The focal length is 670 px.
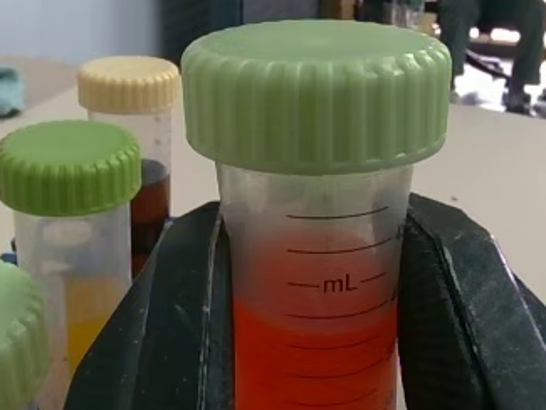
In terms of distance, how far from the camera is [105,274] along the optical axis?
0.537 ft

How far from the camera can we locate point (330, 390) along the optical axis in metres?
0.090

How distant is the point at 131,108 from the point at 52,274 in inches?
2.78

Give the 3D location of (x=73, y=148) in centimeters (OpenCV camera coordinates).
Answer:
(-4.7, -1.3, 15.5)

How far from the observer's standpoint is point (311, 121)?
2.81 inches

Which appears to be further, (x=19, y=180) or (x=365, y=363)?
(x=19, y=180)

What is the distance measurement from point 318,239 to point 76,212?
86mm

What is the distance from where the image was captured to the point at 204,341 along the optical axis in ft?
0.214

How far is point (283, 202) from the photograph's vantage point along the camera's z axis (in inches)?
3.13

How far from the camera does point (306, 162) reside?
0.073 m

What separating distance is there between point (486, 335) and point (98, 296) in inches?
4.69

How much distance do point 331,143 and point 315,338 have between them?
2.8 centimetres

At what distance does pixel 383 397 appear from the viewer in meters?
0.095

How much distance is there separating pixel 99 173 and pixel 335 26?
0.254 feet

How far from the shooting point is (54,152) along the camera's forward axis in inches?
6.02

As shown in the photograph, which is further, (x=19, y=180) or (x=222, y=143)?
(x=19, y=180)

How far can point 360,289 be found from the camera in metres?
0.085

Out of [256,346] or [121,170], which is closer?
[256,346]

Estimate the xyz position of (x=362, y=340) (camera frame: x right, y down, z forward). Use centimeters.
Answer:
(1.2, 1.8, 8.8)

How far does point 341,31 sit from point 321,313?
1.46 inches

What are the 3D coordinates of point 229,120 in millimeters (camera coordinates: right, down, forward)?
(-5, -10, 75)
